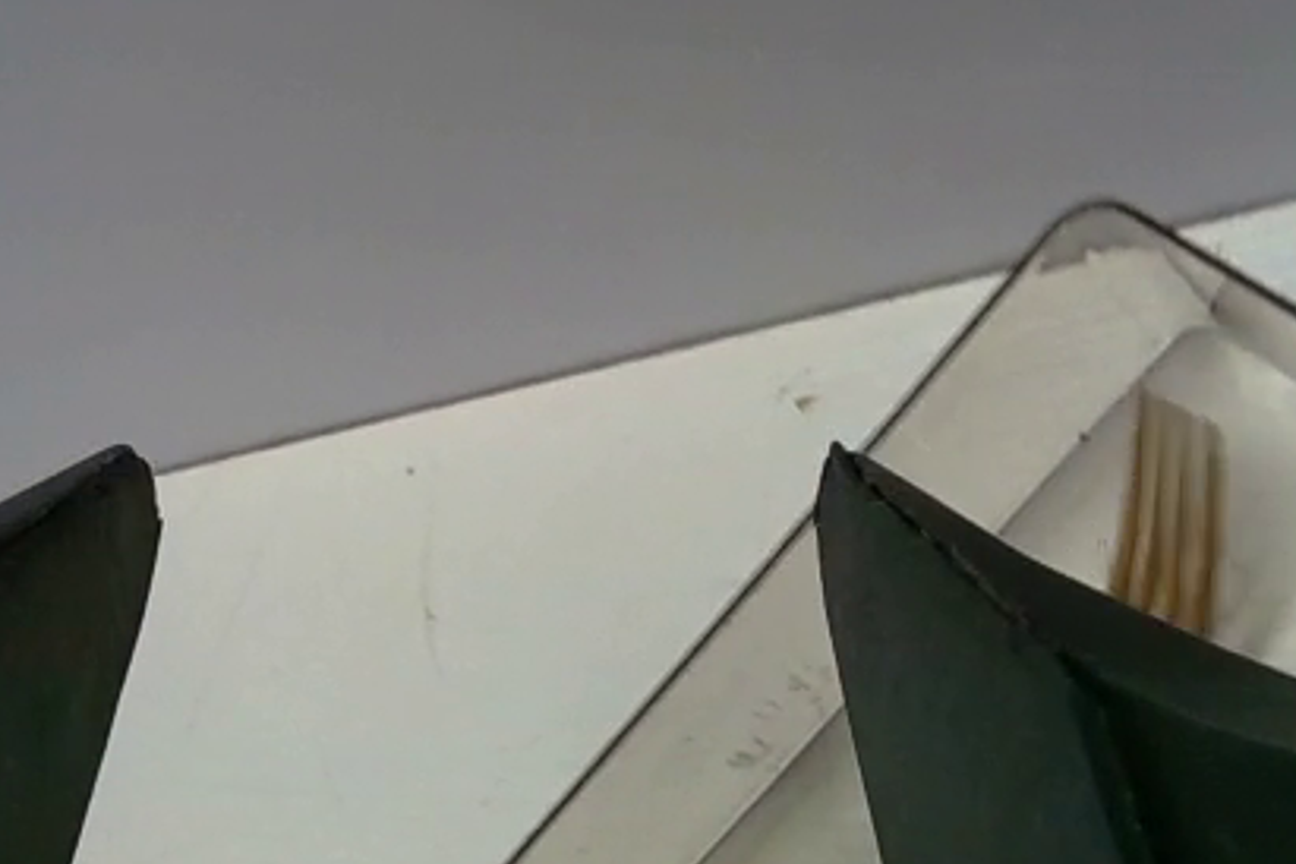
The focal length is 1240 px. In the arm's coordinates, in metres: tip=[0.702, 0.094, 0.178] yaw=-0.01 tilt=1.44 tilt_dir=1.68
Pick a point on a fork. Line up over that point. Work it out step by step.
Fork: pixel (1161, 562)
Where the gripper would land: (1001, 698)
Offset right in the picture ≈ 0.037 m
Offset up in the picture ≈ 0.019 m
Picture right, in the arm's axes = (cos(yaw), sin(yaw)) = (cos(-0.01), sin(-0.01)) = (1.000, -0.010)
Picture up, in the arm's axes = (-sin(yaw), cos(yaw)) = (0.010, 1.000)
Move = offset right · picture right + offset up · picture up = 0.037 · (1.000, -0.010) + 0.019 · (0.010, 1.000) = (0.037, 0.019) m
Goal = tip + move = (0.702, 0.094) + (0.037, 0.019) = (0.739, 0.113) m
Distance to move = √(0.037² + 0.019²) = 0.042 m
Lined up before moving (within 0.02 m)? 0.042 ≥ 0.02, so no
